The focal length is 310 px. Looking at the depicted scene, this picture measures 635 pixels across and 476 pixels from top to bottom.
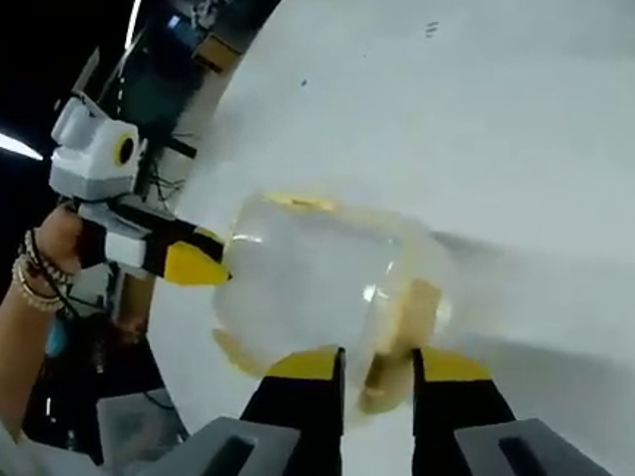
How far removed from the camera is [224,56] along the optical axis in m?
4.45

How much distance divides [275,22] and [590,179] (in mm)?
921

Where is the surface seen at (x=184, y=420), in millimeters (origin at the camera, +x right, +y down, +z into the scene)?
(-250, 322, 449)

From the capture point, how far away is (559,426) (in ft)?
0.34

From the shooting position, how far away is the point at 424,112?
0.764 feet

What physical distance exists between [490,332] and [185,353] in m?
0.49

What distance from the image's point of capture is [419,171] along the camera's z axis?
0.22m

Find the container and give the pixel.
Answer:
(309, 273)

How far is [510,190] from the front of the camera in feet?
0.53

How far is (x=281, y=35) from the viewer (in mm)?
634

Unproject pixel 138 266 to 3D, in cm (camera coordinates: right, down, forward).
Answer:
(-13.3, 2.3, 20.3)

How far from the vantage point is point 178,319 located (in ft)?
1.80

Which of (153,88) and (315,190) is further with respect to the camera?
(153,88)

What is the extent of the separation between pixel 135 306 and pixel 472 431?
83.31 inches

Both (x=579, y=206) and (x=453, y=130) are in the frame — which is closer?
(x=579, y=206)

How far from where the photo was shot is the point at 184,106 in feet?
16.44

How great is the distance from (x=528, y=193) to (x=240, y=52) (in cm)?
547.7

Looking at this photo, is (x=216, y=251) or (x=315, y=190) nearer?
(x=216, y=251)
